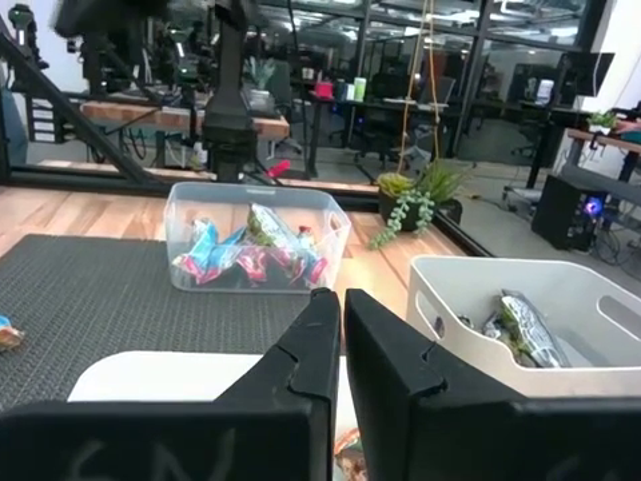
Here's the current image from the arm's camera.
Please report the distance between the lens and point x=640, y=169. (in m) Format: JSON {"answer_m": 3.07}
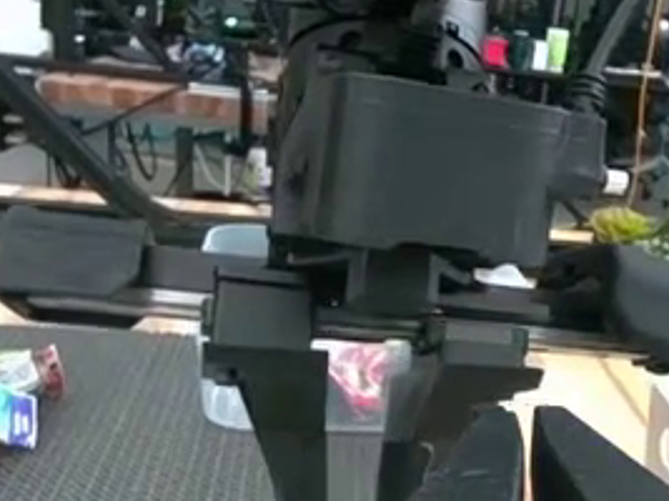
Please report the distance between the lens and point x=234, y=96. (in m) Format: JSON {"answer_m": 1.73}
